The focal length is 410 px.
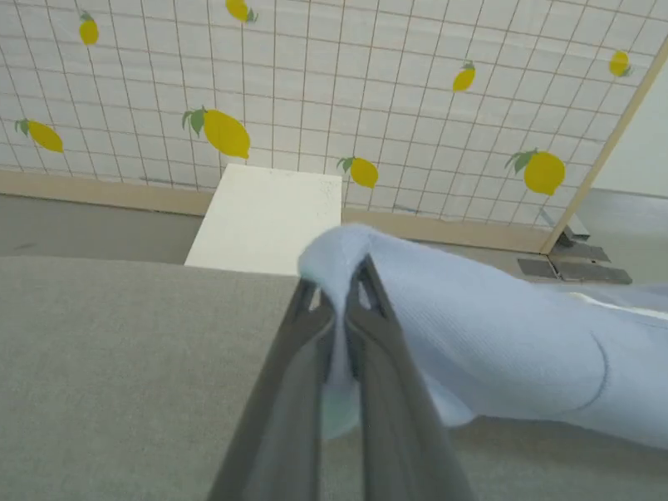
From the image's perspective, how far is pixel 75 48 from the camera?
610 millimetres

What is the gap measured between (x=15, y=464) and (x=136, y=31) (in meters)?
0.621

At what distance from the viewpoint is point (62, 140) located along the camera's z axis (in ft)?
2.385

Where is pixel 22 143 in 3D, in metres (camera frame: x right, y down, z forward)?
(-0.587, -0.202, 0.730)

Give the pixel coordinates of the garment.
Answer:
[542, 362]

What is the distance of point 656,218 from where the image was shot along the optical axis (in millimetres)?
1074

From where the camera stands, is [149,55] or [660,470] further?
[149,55]

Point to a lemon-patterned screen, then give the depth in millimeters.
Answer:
(293, 63), 631 millimeters

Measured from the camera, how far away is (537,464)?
20.9 centimetres

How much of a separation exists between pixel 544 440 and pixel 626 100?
0.685m

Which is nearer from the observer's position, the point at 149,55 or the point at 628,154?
the point at 149,55

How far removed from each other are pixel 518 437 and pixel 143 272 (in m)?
0.255

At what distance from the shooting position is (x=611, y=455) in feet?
0.708

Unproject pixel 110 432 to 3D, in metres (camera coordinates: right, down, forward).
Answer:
(-0.109, 0.089, 0.196)

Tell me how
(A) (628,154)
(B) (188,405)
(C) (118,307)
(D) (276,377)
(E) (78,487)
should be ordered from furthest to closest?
(A) (628,154), (C) (118,307), (B) (188,405), (E) (78,487), (D) (276,377)

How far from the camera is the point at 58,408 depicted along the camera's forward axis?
0.203 meters

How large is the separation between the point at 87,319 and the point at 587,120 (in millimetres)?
786

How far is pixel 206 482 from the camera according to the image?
0.605 ft

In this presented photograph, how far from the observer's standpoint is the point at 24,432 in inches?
7.57
